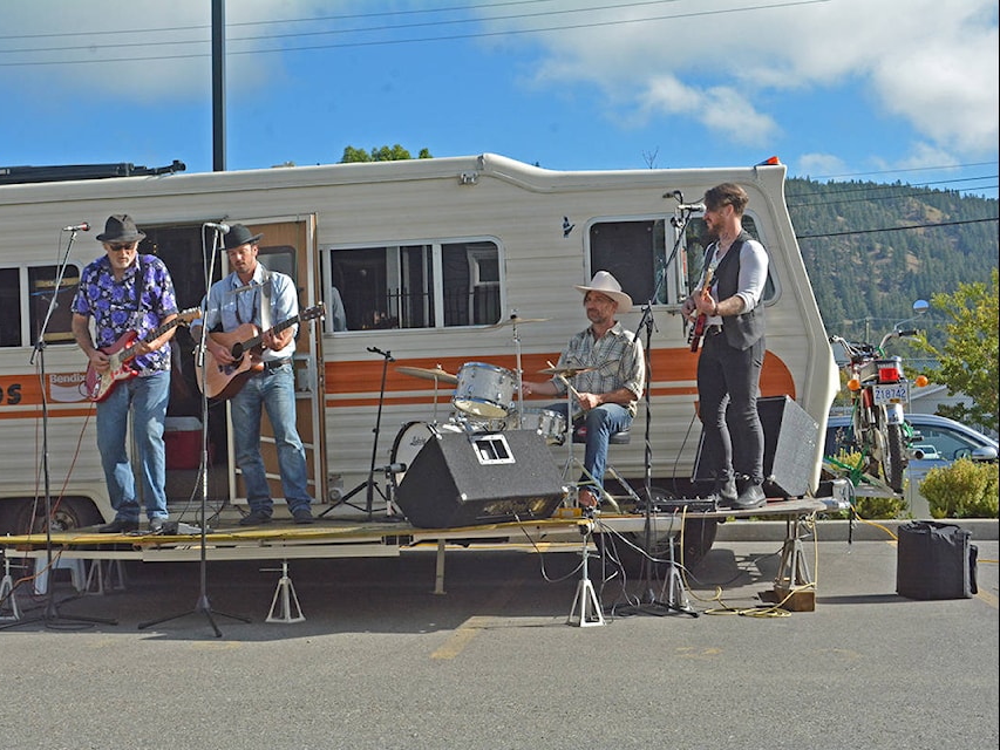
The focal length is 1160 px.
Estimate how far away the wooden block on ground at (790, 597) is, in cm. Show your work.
Edge pixels: (759, 597), (816, 600)
Actual size ≈ 34.7 cm
Size in pixels = √((816 − 759)² + (600 − 597)²) = 57 px
Depth = focal length × actual size / size in pixels = 1160 × 34.7 / 57 = 706.2 cm
